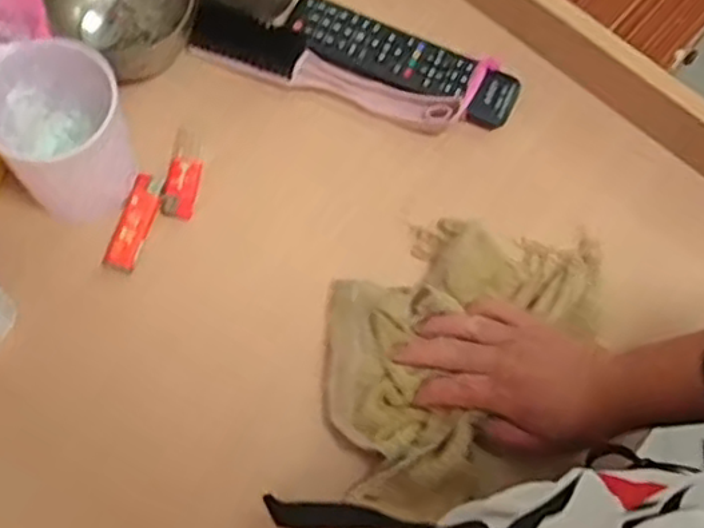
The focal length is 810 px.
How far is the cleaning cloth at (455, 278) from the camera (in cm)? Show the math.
Opposite edges: (438, 220), (438, 519)
True span ~ 21.3 cm
Span in the image = 519 - 220 = 299 px
Depth = focal length * true span / span in the image = 810 * 21.3 / 299 = 57.7 cm
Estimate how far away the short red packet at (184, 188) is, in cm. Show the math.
Opposite edges: (188, 158), (173, 217)
True span ~ 4.7 cm
Span in the image = sqrt((188 - 173)**2 + (217 - 158)**2) = 61 px
Depth = focal length * true span / span in the image = 810 * 4.7 / 61 = 62.4 cm
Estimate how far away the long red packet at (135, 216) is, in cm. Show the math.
Opposite edges: (152, 176), (112, 268)
True span ~ 7.7 cm
Span in the image = sqrt((152 - 112)**2 + (268 - 176)**2) = 100 px
Depth = focal length * true span / span in the image = 810 * 7.7 / 100 = 62.4 cm
